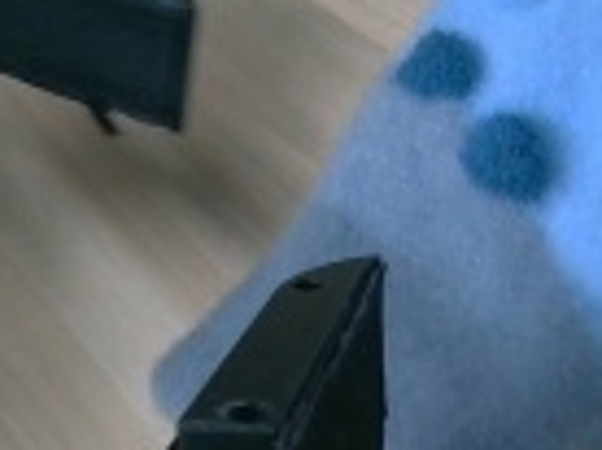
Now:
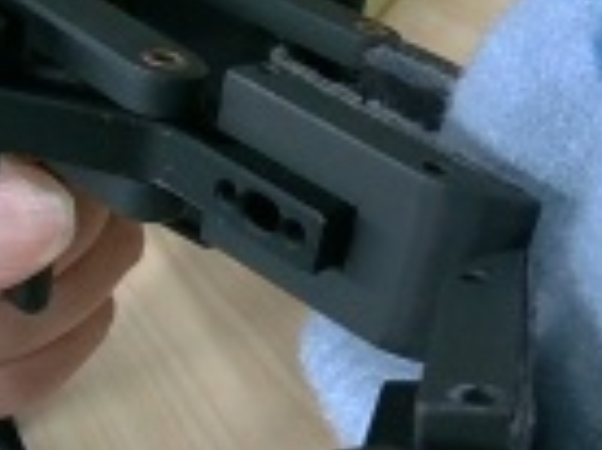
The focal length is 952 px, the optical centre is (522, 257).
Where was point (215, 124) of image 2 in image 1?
moved
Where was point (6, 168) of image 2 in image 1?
out of view
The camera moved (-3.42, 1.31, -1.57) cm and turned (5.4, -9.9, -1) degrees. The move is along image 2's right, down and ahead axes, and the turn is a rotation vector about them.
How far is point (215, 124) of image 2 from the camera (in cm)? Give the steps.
Match in image 1: it moved, so can't triangulate
Depth ≈ 11.8 cm
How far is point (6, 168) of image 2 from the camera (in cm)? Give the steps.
Match in image 1: out of view, so can't triangulate
Depth ≈ 13.4 cm
